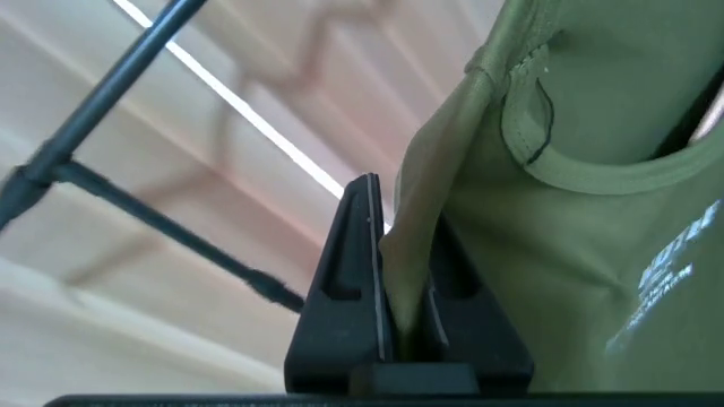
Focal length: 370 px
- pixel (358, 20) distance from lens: 58.5 centimeters.
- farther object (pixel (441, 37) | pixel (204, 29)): Pixel (441, 37).
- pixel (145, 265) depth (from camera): 61.9 centimeters.
